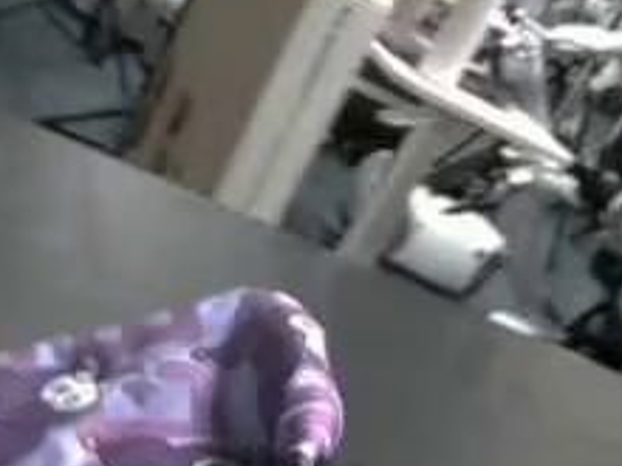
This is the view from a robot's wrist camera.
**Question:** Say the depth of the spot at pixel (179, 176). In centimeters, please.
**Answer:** Around 162.3 centimeters.

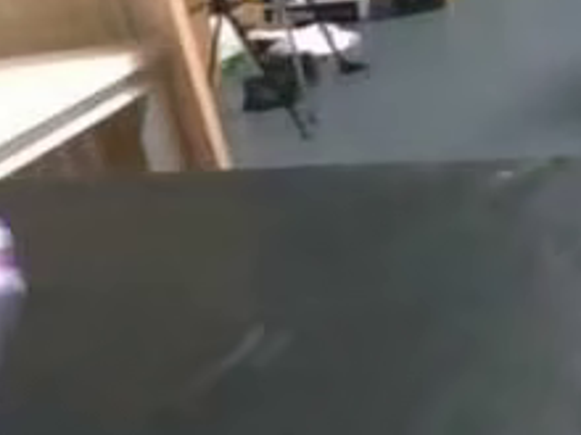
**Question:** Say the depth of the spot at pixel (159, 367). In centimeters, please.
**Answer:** Around 44.3 centimeters.

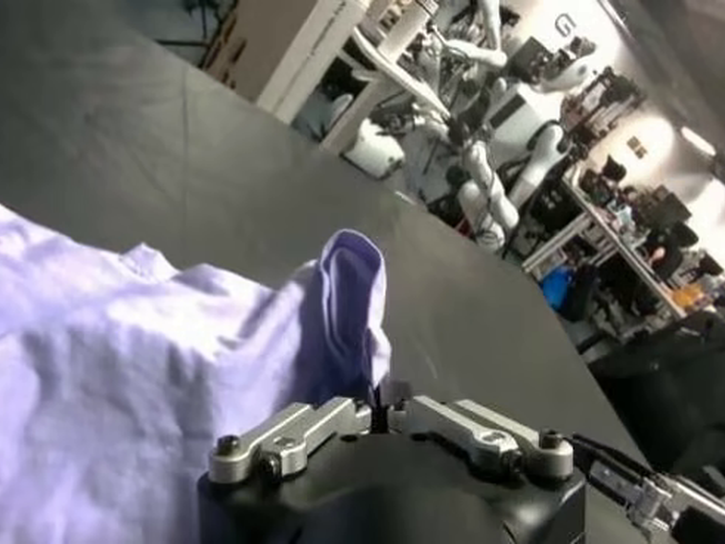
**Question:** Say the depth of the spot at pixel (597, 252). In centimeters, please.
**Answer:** Around 410.7 centimeters.

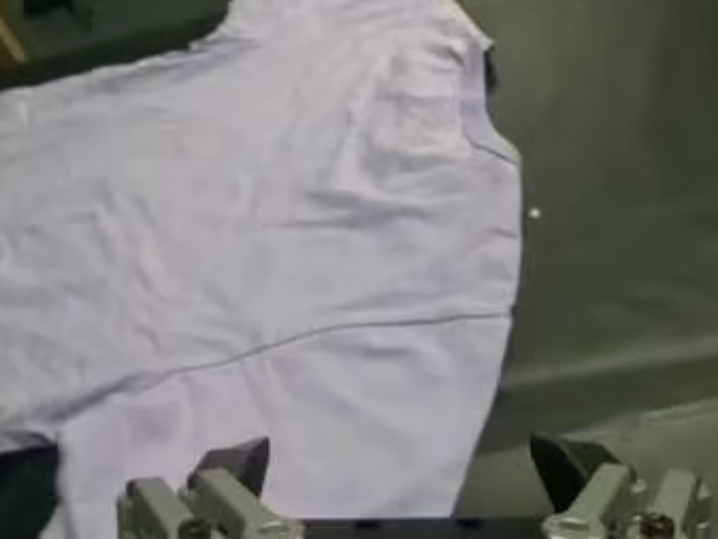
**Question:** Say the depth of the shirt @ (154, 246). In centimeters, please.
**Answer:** Around 42.0 centimeters.

